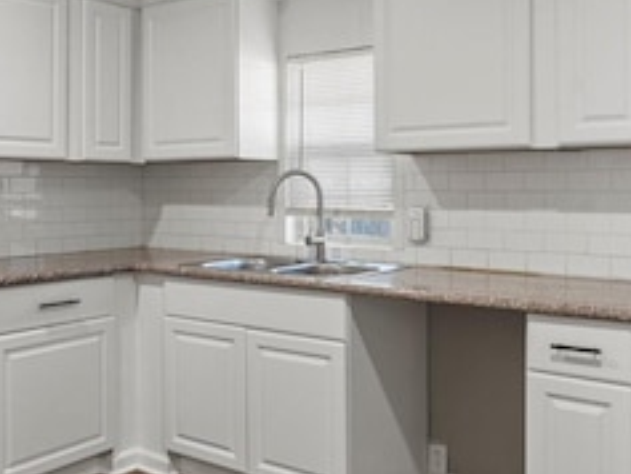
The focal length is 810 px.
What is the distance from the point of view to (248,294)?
10.5 feet

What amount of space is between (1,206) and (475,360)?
89.4 inches

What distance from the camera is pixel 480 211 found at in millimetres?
3384

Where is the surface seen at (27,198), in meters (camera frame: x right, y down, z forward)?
(-1.42, -0.19, 3.87)

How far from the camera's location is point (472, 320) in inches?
133

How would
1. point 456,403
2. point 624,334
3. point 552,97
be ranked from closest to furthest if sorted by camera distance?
point 624,334 < point 552,97 < point 456,403

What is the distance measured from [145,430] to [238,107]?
1.52 metres

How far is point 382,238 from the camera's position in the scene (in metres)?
3.70

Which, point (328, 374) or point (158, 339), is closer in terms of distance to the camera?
point (328, 374)

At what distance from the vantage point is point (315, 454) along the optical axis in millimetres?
3048

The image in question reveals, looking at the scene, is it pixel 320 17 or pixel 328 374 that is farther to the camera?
pixel 320 17

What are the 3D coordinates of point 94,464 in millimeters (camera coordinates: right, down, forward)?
(-967, 981, 3497)

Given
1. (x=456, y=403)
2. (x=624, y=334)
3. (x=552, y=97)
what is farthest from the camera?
(x=456, y=403)

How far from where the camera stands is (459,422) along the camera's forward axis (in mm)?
3447

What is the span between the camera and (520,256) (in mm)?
3287

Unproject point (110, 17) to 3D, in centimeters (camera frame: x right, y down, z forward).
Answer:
(-102, -109, 387)

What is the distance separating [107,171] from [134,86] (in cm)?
53

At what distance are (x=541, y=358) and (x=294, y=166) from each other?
1.75m

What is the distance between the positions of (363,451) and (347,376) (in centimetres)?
31

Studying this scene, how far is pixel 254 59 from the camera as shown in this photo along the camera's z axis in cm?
378

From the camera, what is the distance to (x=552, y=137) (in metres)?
2.87

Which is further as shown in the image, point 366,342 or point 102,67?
point 102,67

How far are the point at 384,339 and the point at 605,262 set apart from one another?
867mm
